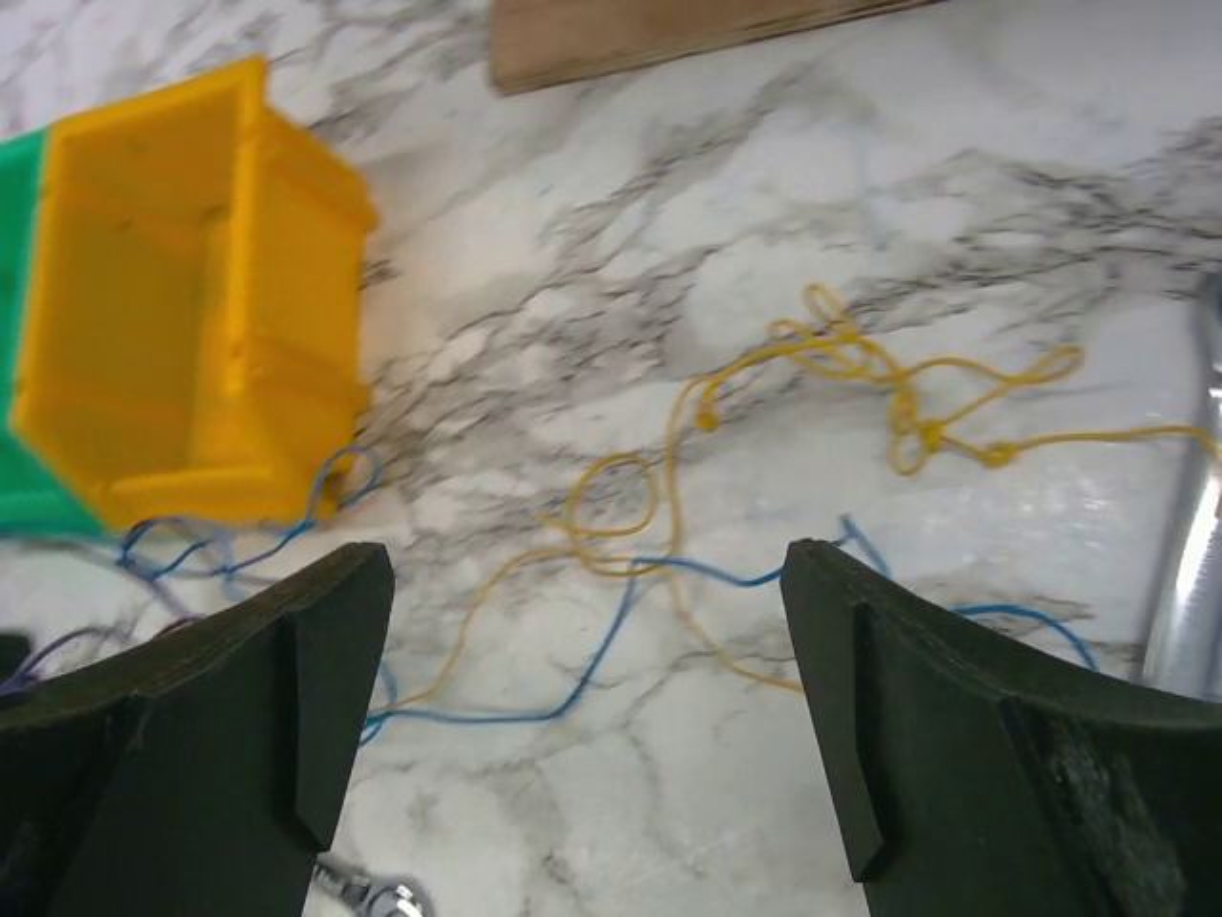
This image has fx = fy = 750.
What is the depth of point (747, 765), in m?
0.259
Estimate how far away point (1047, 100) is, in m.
0.262
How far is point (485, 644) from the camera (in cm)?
30.2
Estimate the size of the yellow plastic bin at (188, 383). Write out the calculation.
Actual span ≈ 18.1 cm
Edge pixels: (185, 512), (204, 75)
Span in pixels = √((204 - 185)² + (512 - 75)²) = 437 px
